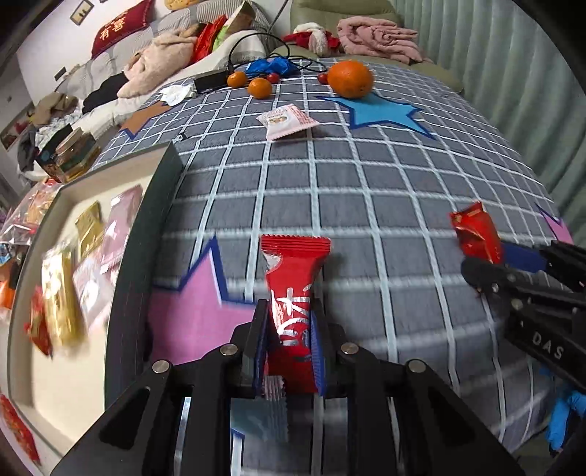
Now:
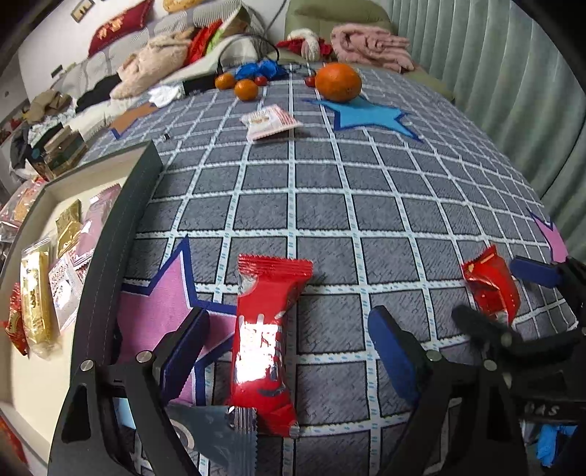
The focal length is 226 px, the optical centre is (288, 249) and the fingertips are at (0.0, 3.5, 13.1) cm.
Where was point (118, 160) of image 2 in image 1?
[137, 161]
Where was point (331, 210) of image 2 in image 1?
[352, 209]
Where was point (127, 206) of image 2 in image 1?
[153, 207]
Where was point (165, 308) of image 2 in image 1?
[197, 305]
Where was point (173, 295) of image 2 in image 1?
[204, 292]
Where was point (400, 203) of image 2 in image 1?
[415, 202]
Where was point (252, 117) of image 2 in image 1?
[269, 116]
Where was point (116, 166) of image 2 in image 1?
[135, 167]
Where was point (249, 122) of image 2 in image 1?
[267, 122]
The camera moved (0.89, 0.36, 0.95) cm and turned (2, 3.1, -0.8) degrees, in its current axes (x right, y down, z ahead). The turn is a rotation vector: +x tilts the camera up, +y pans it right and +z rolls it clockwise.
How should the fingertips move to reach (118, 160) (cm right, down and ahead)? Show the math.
Match in image 1: (137, 161)
Lens distortion: too large to triangulate
Depth by eye ≈ 17.2 cm
Right of the camera ≈ -17.7 cm
Down from the camera ≈ -9.3 cm
From the fingertips = (right, down, depth) − fingertips = (-17.7, -9.3, 17.2) − (0.0, 3.5, 13.1) = (-17.7, -12.8, 4.1) cm
If I closed now, would that point be between the fingertips? no
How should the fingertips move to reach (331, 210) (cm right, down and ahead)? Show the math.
Match in image 1: (352, 209)
Lens distortion: small
Corrected for the turn = (352, 209) rotated by (-2, -3.1, 0.8) degrees = (339, 218)
Shift in x = 339 − 331 = 8 px, too small to triangulate
Depth by eye ≈ 15.6 cm
Right of the camera ≈ 3.1 cm
Down from the camera ≈ -2.8 cm
From the fingertips = (right, down, depth) − fingertips = (3.1, -2.8, 15.6) − (0.0, 3.5, 13.1) = (3.1, -6.3, 2.5) cm
If I closed now, would that point be between the fingertips? no
